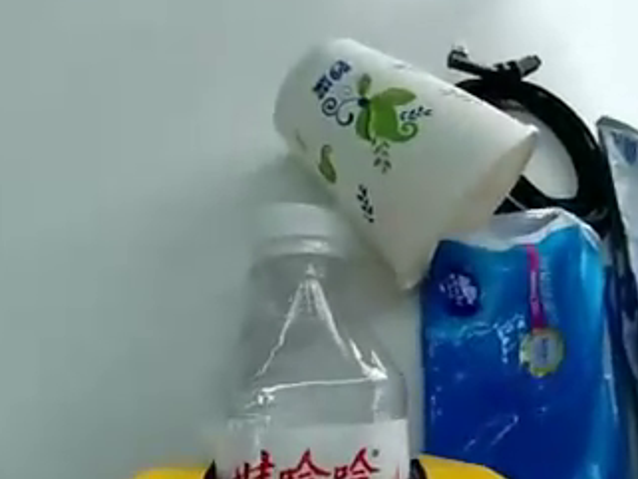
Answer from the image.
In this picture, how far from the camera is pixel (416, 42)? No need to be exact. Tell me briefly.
24 centimeters.
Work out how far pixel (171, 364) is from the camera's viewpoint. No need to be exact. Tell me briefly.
Approximately 14 centimeters.
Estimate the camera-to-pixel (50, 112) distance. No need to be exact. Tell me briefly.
Somewhere near 19 centimeters.
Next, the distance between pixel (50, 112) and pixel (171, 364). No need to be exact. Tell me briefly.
Around 15 centimeters.
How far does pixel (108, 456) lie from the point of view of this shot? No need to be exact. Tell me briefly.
12 centimeters or so.
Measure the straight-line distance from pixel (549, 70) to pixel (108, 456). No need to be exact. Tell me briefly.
About 34 centimeters.
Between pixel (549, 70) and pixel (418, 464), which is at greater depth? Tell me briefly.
Pixel (549, 70).
